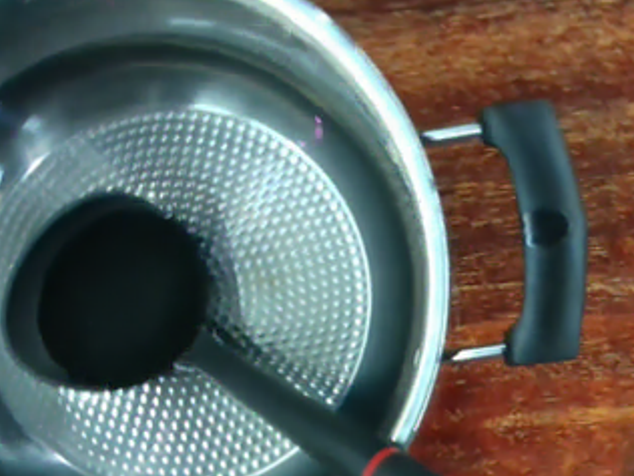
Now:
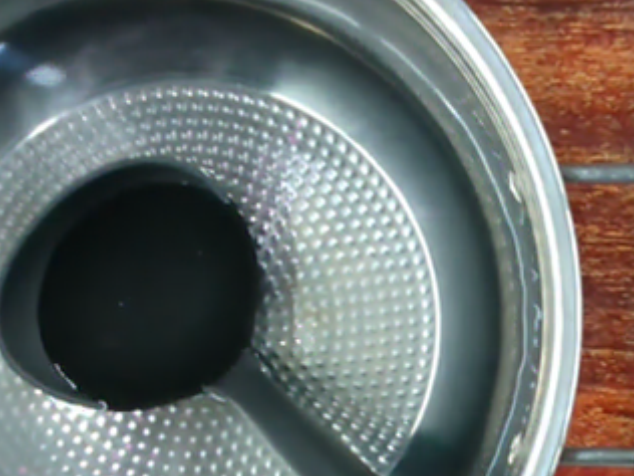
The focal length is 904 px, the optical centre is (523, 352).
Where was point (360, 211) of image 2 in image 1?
[295, 193]
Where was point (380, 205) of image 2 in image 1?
[310, 187]
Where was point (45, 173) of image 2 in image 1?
[46, 195]
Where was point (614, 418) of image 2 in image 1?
hidden
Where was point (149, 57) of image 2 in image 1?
[113, 93]
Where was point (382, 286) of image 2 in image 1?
[320, 252]
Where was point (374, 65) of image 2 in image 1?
[283, 74]
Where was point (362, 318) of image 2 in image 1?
[307, 280]
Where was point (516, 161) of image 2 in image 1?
[387, 133]
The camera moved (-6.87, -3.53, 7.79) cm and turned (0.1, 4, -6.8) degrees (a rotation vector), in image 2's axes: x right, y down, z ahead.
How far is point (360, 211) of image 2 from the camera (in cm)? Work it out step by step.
Match in image 1: (295, 193)
Lens distortion: small
With the camera's turn undone = (295, 193) rotated by (-0.1, -4, 6.8) degrees = (248, 161)
Disparity in x = 248 - 360 = -112 px
Pixels from centre = 248 - 523 = -275 px
Depth = (focal length × move right - pixels from centre × move ahead) / disparity = (904 × (-6.87) - (-275) × 7.79) / (-112) = (-6210.48 - (-2142.25)) / (-112) = -4068.23 / (-112) = 36.3 cm
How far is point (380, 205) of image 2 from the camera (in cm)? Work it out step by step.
Match in image 1: (310, 187)
Lens distortion: small
With the camera's turn undone = (310, 187) rotated by (-0.1, -4, 6.8) degrees = (264, 157)
Disparity in x = 264 - 380 = -116 px
Pixels from centre = 264 - 523 = -259 px
Depth = (focal length × move right - pixels from centre × move ahead) / disparity = (904 × (-6.87) - (-259) × 7.79) / (-116) = (-6210.48 - (-2017.61)) / (-116) = -4192.87 / (-116) = 36.1 cm
